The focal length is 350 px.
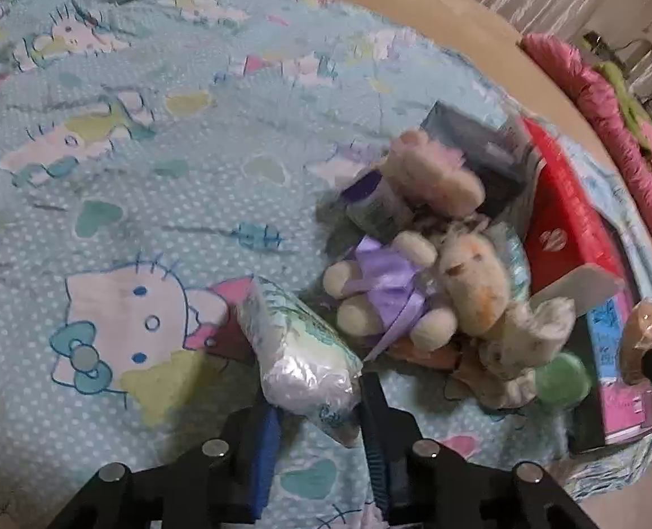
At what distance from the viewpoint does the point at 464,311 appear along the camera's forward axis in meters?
0.163

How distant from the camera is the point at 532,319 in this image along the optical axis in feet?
0.506

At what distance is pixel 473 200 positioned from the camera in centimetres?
18.8

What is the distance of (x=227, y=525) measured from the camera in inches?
4.87

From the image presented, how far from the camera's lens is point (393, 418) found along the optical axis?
3.46 inches

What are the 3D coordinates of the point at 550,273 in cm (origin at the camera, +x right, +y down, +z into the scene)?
(15.9, 0.3, 20.8)

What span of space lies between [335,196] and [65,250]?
0.174 metres

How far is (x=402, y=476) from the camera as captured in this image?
0.066 meters

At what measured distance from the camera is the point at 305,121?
0.881 feet

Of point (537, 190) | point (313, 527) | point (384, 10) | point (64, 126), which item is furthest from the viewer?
point (384, 10)

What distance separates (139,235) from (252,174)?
3.29 inches

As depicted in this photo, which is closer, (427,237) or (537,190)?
(427,237)

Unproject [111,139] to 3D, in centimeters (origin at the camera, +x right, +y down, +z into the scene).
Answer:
(-14.3, -8.8, 19.0)

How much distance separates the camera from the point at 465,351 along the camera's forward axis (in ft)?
0.630

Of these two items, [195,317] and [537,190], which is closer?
[195,317]

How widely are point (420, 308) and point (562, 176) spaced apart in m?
0.192

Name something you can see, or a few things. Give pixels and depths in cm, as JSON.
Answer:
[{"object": "cat-print sheet", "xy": [101, 182], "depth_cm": 17.0}, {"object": "tissue pack", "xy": [304, 351], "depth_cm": 10.6}]

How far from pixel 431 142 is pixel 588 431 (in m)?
0.260
